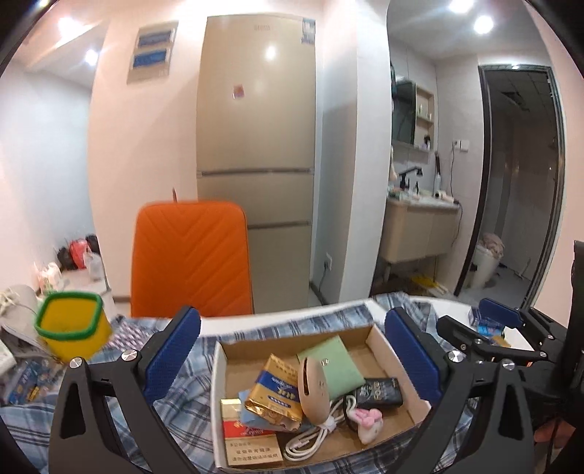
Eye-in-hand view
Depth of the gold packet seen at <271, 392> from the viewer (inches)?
The gold packet seen at <271, 392> sits 7.3 in from the camera.

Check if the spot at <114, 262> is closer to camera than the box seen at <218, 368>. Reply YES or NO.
NO.

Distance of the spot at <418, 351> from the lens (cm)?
The distance from the camera to the spot at <418, 351> is 7.1 cm.

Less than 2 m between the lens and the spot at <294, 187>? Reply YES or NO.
YES.

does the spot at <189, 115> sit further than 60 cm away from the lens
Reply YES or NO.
YES.

